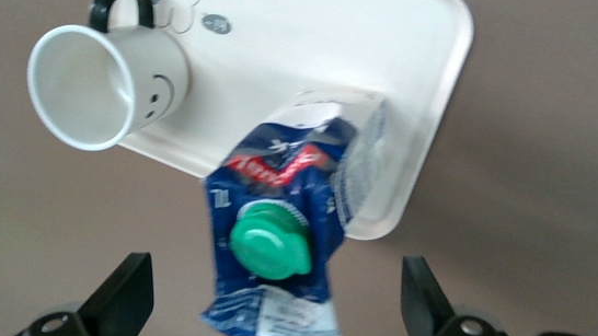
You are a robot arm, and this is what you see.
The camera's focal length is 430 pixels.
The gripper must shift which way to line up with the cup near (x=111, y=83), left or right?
Left.
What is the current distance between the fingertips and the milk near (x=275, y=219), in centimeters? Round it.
2 cm.
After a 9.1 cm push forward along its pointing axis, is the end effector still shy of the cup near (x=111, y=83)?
Yes.
